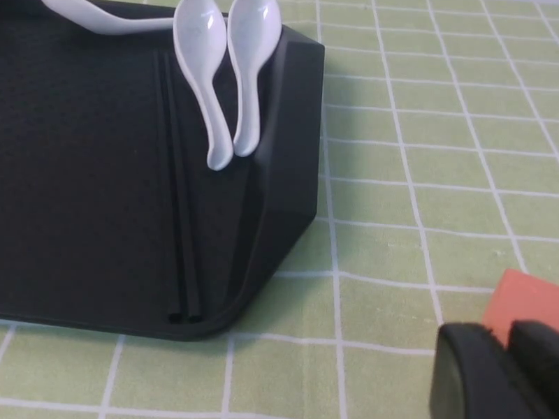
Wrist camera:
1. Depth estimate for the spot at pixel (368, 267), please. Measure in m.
0.323
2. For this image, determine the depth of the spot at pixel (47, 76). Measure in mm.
416
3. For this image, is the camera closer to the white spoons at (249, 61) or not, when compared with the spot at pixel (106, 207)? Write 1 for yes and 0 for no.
0
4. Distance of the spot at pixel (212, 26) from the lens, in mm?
433
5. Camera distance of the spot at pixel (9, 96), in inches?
15.6
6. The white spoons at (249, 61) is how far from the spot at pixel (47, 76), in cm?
13.6
